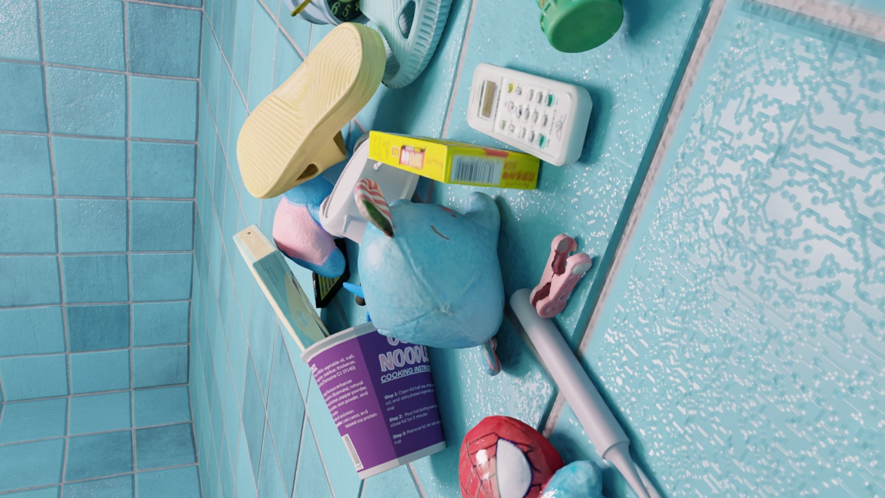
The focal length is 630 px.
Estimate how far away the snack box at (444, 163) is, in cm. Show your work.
Edge pixels: (368, 149), (538, 176)
Actual size across the line of sight: about 13.3 cm
Size in the image = sqrt((538 - 368)^2 + (176 - 149)^2) = 172 px
Distance = focal length * actual size / size in the image = 630 * 13.3 / 172 = 48.7 cm
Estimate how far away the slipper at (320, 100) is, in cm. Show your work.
Edge pixels: (384, 46), (246, 189)
Actual size across the line of sight: about 21.2 cm
Size in the image = sqrt((384 - 246)^2 + (189 - 46)^2) = 199 px
Distance = focal length * actual size / size in the image = 630 * 21.2 / 199 = 67.1 cm
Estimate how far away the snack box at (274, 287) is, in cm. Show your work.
Edge pixels: (245, 228), (315, 343)
Actual size across the line of sight: about 18.1 cm
Size in the image = sqrt((315 - 245)^2 + (343 - 228)^2) = 135 px
Distance = focal length * actual size / size in the image = 630 * 18.1 / 135 = 84.5 cm
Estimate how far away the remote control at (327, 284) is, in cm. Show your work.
Edge pixels: (343, 239), (316, 307)
Actual size across the line of sight: about 10.3 cm
Size in the image = sqrt((343 - 316)^2 + (307 - 239)^2) = 73 px
Distance = focal length * actual size / size in the image = 630 * 10.3 / 73 = 88.9 cm
